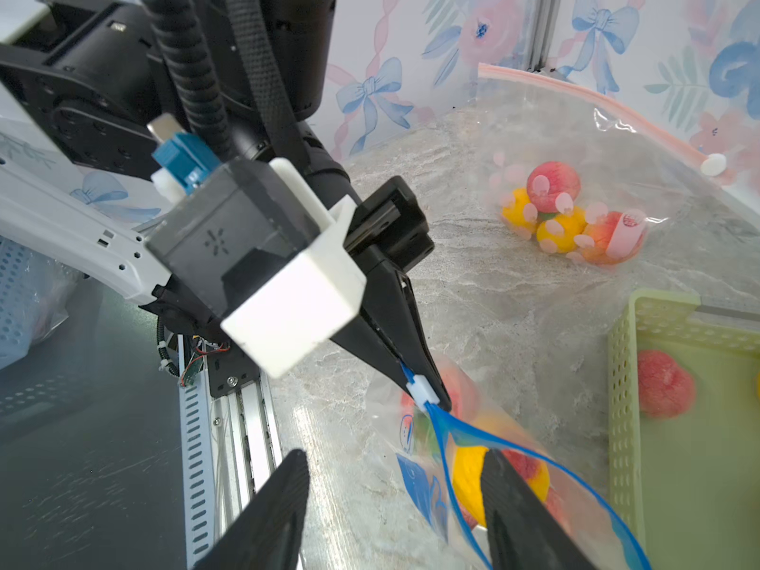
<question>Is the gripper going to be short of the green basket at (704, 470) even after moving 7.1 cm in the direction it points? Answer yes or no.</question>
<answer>yes</answer>
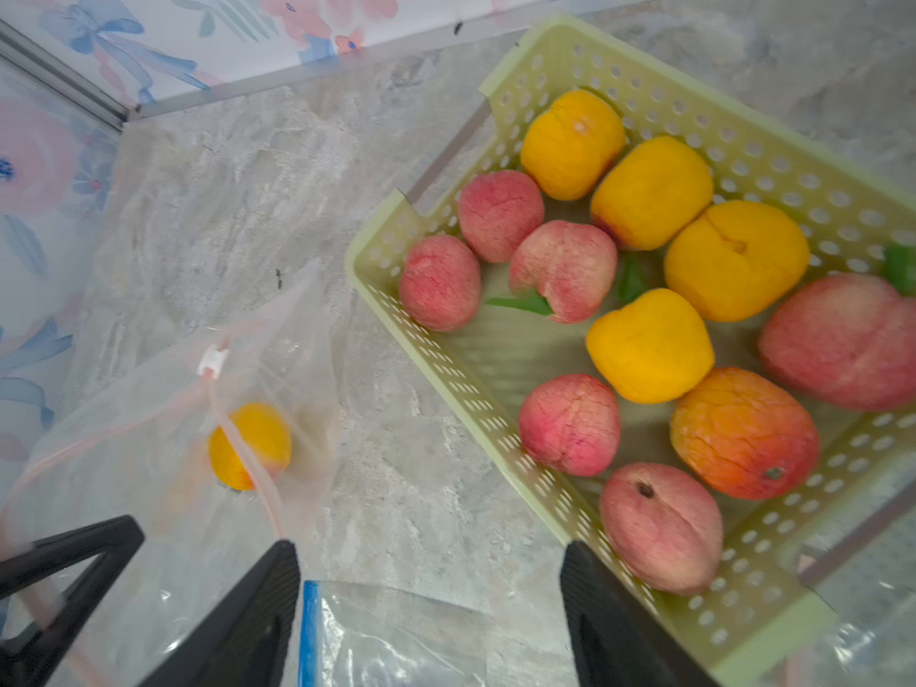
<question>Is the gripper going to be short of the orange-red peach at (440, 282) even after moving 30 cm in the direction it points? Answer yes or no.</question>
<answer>no</answer>
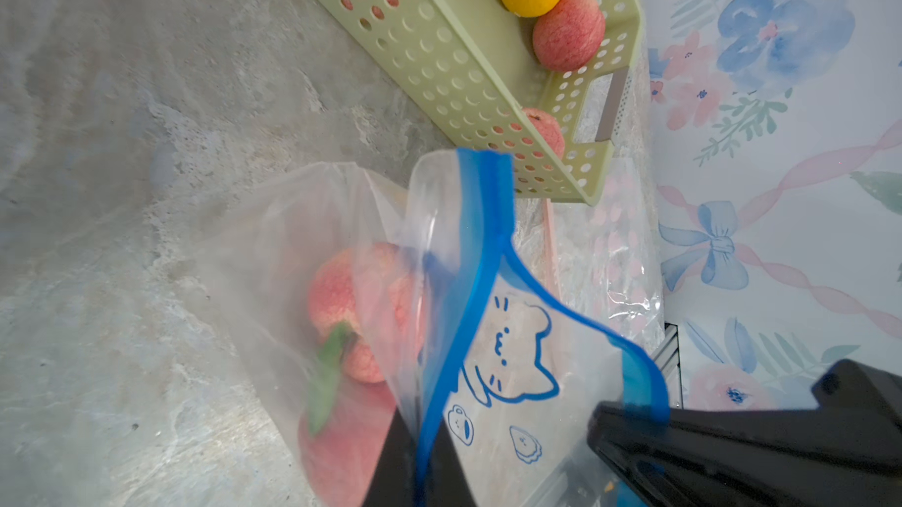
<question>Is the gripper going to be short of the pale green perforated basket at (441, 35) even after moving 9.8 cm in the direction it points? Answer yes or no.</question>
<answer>yes</answer>
